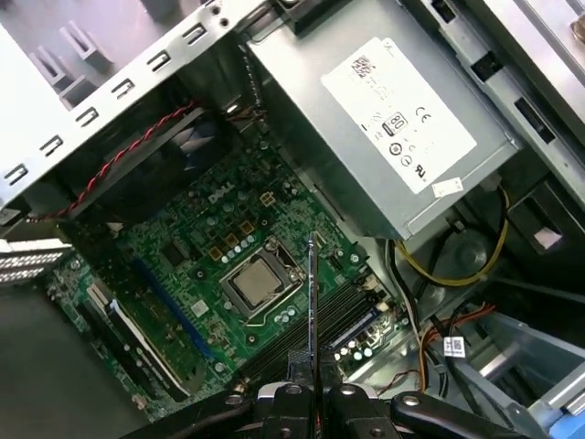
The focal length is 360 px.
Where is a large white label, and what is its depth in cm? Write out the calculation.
Pixel: (377, 84)
Edge pixels: (352, 55), (446, 169)
Span in pixels = sqrt((446 - 352)^2 + (169 - 55)^2) = 148 px
Physical span ≈ 7.7 cm
Distance = focal length * physical span / span in pixels = 360 * 7.7 / 148 = 18.7 cm
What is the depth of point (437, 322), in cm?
30.0
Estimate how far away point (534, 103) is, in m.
0.18
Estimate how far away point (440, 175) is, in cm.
18.8
